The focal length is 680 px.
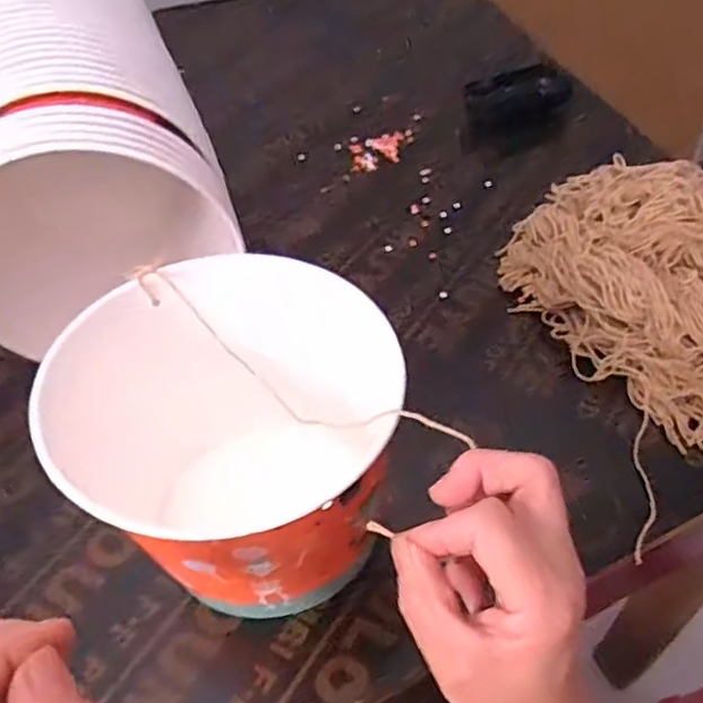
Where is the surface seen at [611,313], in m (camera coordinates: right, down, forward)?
(0.191, -0.029, 0.486)

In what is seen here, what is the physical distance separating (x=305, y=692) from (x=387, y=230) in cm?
39.3

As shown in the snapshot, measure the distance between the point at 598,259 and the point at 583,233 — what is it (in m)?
0.04

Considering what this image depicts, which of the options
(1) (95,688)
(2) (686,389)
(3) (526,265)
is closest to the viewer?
(1) (95,688)

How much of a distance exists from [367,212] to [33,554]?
1.244 feet

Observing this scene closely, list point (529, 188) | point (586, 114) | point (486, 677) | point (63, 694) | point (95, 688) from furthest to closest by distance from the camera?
point (586, 114) → point (529, 188) → point (95, 688) → point (486, 677) → point (63, 694)

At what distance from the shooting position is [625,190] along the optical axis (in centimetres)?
52.8

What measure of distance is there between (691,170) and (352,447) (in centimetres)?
38.7

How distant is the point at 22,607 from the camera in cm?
40.7

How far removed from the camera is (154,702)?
14.28 inches

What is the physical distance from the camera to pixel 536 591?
24.1cm

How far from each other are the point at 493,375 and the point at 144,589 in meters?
0.28

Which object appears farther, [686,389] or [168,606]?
[686,389]

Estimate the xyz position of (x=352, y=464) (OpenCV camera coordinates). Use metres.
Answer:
(0.002, 0.051, 0.303)

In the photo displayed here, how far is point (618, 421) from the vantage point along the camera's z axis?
46.4 centimetres

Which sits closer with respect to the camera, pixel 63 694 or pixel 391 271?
pixel 63 694

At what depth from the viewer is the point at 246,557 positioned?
308mm

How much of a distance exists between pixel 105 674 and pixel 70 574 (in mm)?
69

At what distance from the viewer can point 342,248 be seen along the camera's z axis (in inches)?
24.00

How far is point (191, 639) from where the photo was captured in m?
0.38

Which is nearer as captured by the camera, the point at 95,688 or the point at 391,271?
the point at 95,688

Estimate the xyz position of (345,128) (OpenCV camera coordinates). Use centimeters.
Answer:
(0.2, -21.3, 72.8)

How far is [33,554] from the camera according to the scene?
1.409ft
